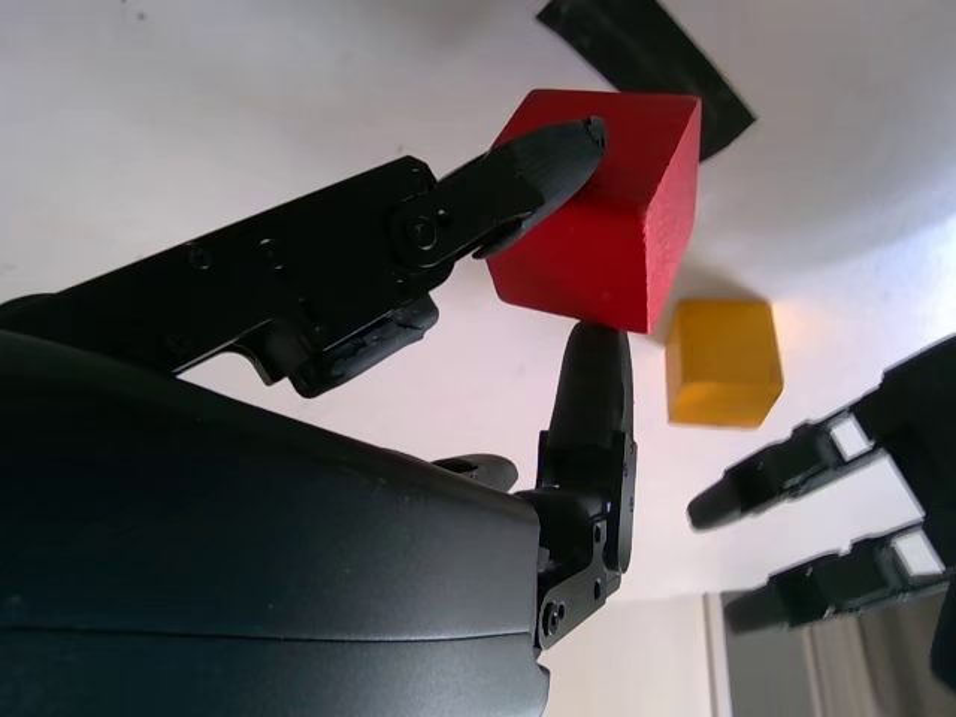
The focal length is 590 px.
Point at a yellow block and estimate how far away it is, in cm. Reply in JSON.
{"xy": [725, 377], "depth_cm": 27.6}
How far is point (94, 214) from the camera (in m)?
0.30
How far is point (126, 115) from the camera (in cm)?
24.4
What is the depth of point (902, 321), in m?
0.29
